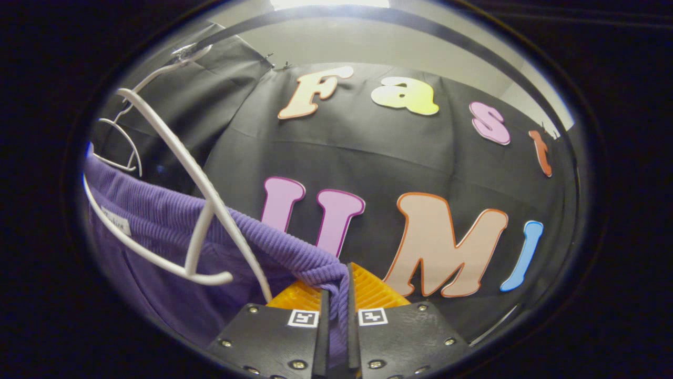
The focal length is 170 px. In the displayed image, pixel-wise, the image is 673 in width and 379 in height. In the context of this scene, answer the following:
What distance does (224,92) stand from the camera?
496 mm

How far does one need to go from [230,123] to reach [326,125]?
42.7 cm

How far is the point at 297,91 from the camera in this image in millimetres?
585

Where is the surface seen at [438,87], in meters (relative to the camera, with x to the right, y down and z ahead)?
(0.427, -0.509, 0.471)

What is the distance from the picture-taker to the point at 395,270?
13.02 inches

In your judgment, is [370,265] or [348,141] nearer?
[370,265]

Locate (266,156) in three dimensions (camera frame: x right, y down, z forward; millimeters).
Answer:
(-233, -139, 501)

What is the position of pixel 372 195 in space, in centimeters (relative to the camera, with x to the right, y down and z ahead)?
(8.2, 0.4, 38.7)

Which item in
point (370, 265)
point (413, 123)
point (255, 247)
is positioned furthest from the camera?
point (413, 123)

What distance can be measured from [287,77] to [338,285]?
1.012m

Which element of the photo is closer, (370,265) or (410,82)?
(370,265)

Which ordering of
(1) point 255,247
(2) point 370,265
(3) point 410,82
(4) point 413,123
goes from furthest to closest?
(3) point 410,82 > (4) point 413,123 > (2) point 370,265 > (1) point 255,247

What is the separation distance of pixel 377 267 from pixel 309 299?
12.24 inches

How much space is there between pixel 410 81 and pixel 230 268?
32.46 inches

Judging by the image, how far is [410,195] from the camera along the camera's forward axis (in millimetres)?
341

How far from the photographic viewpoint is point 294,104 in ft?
1.811

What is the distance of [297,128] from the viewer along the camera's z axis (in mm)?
501

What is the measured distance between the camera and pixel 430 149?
0.391m

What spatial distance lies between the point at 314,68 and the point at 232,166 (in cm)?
71.3

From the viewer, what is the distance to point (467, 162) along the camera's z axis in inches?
14.24

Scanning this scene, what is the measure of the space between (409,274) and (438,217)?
0.531ft

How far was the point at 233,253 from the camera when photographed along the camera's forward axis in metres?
0.118

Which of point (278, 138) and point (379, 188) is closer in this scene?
point (379, 188)
